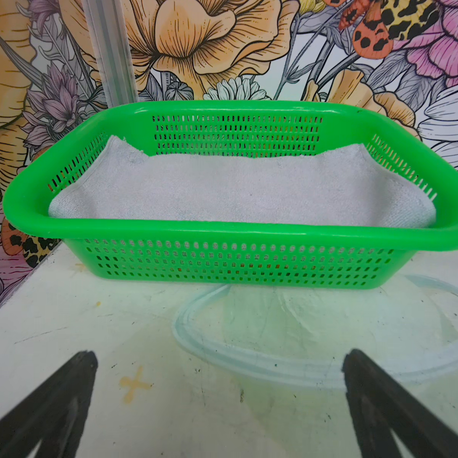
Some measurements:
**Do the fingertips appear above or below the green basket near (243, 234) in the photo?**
The fingertips appear below the green basket near (243, 234) in the photo.

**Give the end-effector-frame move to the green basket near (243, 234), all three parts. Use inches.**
The green basket is 1in to the right, 0in up and 3in forward.

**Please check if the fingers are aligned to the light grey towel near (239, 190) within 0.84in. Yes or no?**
no

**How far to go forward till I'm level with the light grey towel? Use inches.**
9in ahead.

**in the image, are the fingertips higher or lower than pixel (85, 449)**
In the image, the fingertips appear higher than pixel (85, 449).

